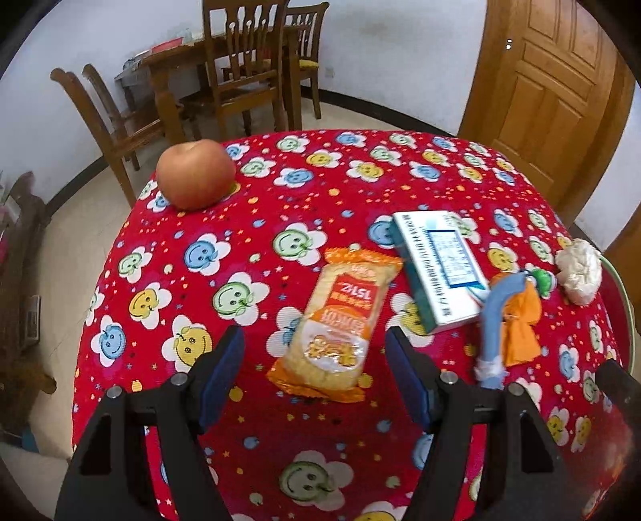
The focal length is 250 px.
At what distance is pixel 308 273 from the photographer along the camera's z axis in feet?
0.548

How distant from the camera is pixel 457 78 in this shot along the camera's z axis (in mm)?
983

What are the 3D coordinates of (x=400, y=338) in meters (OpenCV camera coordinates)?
(0.036, 0.032, 0.101)

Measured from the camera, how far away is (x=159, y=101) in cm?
65.7

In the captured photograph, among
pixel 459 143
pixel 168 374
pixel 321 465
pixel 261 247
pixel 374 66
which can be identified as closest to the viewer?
pixel 321 465

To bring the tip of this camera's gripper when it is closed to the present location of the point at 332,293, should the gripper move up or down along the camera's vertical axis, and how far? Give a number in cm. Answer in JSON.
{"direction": "up", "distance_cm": 1.9}

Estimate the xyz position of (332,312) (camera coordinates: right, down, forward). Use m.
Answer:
(0.008, 0.025, 0.129)

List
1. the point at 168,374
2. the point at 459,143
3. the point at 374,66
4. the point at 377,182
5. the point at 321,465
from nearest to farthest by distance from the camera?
the point at 321,465 < the point at 168,374 < the point at 377,182 < the point at 459,143 < the point at 374,66

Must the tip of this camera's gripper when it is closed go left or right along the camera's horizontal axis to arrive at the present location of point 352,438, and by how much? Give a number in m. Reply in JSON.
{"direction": "right", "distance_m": 0.019}

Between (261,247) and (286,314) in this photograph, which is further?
(261,247)

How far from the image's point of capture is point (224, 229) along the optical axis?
192 millimetres

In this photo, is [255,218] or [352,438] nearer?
[352,438]

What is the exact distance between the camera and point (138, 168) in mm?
1315

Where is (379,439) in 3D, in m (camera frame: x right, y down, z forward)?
(0.033, 0.094, 0.106)

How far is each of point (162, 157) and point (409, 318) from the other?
23.9cm

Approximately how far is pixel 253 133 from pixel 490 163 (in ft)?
5.012

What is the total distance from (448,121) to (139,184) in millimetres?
2045

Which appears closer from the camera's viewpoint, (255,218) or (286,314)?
(286,314)

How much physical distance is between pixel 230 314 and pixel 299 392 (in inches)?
2.63

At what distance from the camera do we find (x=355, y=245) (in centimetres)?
18.1

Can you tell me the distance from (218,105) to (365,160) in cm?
89.3

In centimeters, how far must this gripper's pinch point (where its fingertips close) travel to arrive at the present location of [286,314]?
2.7

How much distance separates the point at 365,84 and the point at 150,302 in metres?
1.961

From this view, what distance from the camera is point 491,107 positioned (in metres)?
1.081

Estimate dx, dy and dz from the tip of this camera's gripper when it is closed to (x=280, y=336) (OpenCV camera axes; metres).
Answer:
(-0.022, 0.008, 0.011)

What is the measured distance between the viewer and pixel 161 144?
60.20 inches

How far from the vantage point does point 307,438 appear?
10.8 cm
